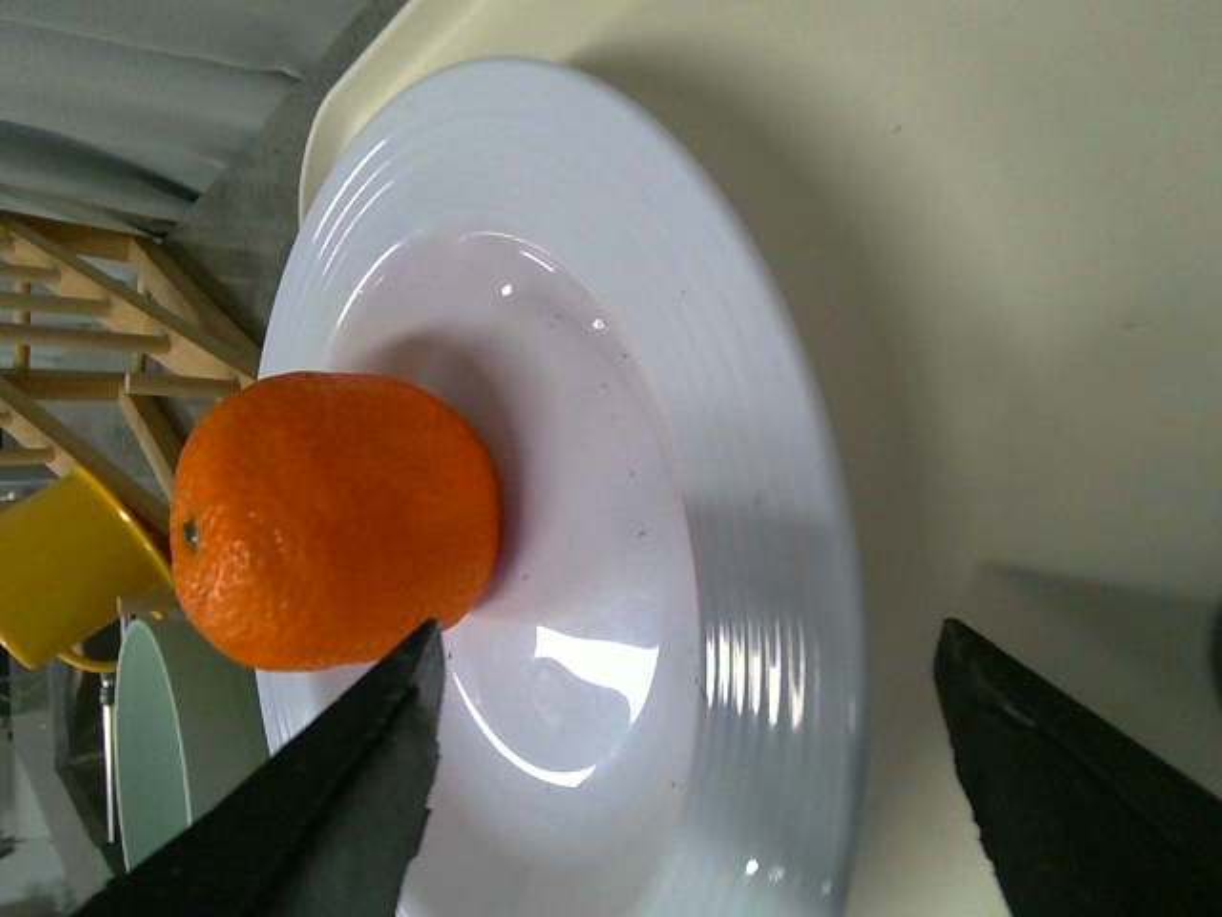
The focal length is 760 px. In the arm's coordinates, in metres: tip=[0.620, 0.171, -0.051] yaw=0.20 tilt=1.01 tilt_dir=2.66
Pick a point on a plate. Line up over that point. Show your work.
Plate: pixel (634, 600)
Spot straight below the gripper: (740, 627)
Gap right in the picture ≈ -0.046 m
Gap up in the picture ≈ -0.003 m
Picture right, in the arm's axes = (cos(yaw), sin(yaw)) = (cos(0.20), sin(0.20)) = (0.980, 0.199)
Picture up, in the arm's axes = (-sin(yaw), cos(yaw)) = (-0.199, 0.980)
Move = gap right × picture right + gap up × picture up = -0.046 × (0.980, 0.199) + (-0.003) × (-0.199, 0.980) = (-0.044, -0.012) m
Goal = tip + move = (0.620, 0.171) + (-0.044, -0.012) = (0.576, 0.159) m
Distance to move = √((-0.044)² + (-0.012)²) = 0.046 m
Lined up to begin with (within 0.02 m)? 0.046 ≥ 0.02, so no
